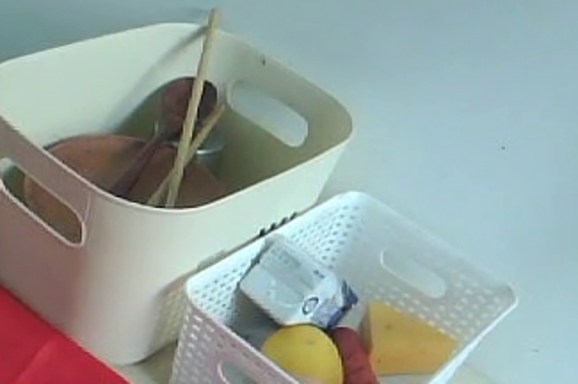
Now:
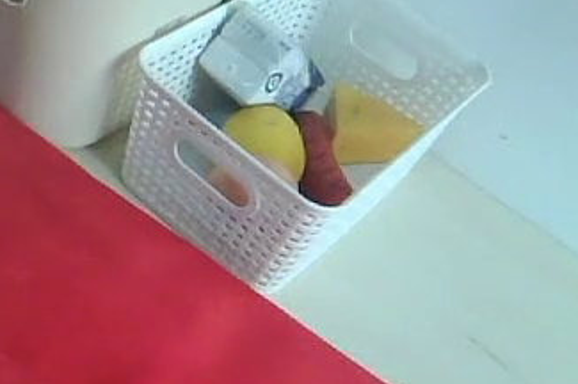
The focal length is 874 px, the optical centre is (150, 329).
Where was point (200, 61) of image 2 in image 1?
[240, 286]
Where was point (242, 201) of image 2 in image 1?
out of view
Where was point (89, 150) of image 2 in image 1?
[138, 366]
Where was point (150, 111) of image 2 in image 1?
[195, 334]
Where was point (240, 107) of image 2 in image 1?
[280, 327]
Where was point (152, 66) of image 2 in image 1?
[196, 294]
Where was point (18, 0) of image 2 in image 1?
[76, 242]
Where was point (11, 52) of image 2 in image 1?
[68, 283]
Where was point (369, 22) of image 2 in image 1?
[397, 247]
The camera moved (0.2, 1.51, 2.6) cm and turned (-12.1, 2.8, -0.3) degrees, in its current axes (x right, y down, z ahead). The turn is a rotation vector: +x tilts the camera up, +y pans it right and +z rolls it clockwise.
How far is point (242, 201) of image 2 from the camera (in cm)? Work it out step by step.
In image 1: out of view, so can't triangulate
Depth ≈ 49.6 cm
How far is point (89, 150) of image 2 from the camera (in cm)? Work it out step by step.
In image 1: (138, 366)
Lens distortion: small
Without the rotation = (138, 366) rotated by (12.1, -2.8, 0.3) degrees = (95, 180)
Disparity in y = 180 - 150 = 30 px
Pixels from centre = 180 - 329 = -149 px
Depth = (focal length × move down - pixels from centre × move ahead) / disparity = (874 × 1.51 - (-149) × 2.6) / 30 = (1319.74 - (-387.4)) / 30 = 1707.14 / 30 = 56.9 cm
